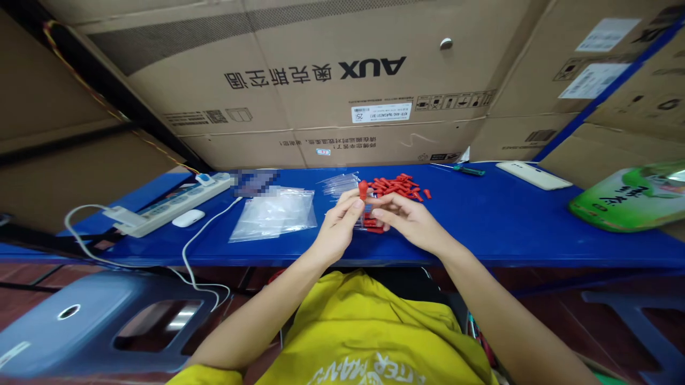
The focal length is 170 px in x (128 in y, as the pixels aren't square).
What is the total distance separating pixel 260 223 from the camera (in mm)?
383

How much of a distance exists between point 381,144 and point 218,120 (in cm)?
45.8

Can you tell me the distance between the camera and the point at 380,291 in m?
0.390

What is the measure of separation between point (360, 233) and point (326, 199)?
5.93 inches

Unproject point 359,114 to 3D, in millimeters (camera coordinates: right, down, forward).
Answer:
(31, -268, 431)

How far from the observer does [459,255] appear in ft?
0.765

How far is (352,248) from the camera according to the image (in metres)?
0.447

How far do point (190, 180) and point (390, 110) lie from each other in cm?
72.3

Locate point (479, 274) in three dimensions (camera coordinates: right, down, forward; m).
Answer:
(0.174, 0.139, 0.224)

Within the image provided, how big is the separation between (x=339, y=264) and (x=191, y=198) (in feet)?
1.505

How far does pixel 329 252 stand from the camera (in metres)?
0.248

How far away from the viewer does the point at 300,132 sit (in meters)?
0.486

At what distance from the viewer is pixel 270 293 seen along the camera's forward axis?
247 millimetres

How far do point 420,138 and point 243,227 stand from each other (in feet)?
1.820

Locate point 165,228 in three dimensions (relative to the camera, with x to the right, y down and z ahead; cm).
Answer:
(-46.7, 11.5, 43.8)

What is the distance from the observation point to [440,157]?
56.0 centimetres

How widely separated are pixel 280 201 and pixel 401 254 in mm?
358

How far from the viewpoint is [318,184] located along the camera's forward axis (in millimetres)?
497
